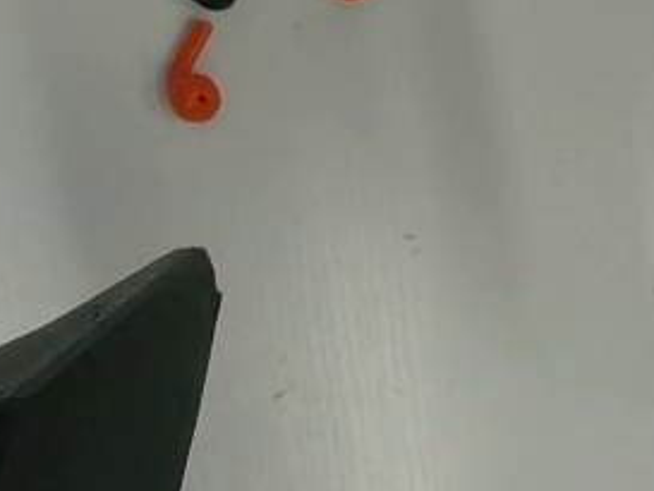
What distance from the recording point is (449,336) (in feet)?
1.093

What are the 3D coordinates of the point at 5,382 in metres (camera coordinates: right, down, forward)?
(-0.031, 0.013, 0.099)

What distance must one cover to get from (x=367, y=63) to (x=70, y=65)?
0.094m

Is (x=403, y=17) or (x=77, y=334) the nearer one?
(x=77, y=334)

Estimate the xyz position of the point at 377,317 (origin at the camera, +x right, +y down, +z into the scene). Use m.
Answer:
(0.018, 0.024, 0.325)

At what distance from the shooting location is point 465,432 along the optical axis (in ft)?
1.108

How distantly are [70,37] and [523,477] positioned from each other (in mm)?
217

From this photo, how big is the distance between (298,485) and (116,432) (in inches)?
8.45

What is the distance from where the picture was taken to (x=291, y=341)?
0.318m

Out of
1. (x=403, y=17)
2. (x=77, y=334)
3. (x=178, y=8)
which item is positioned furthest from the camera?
(x=403, y=17)

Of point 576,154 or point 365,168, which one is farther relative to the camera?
point 576,154

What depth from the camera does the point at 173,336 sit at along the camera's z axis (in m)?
0.136

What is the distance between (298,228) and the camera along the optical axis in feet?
1.036

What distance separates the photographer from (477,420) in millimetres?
338

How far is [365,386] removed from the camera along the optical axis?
326 millimetres

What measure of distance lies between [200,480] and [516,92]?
16.9 cm

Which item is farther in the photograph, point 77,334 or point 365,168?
point 365,168

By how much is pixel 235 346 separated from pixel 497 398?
0.097 m

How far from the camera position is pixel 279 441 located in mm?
320

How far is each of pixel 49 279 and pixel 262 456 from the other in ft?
0.288

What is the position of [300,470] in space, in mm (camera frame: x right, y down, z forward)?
(-7, 74, 322)

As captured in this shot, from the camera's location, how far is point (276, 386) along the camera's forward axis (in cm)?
31.8

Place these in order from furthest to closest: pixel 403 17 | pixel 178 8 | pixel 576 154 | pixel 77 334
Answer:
pixel 576 154 > pixel 403 17 > pixel 178 8 > pixel 77 334
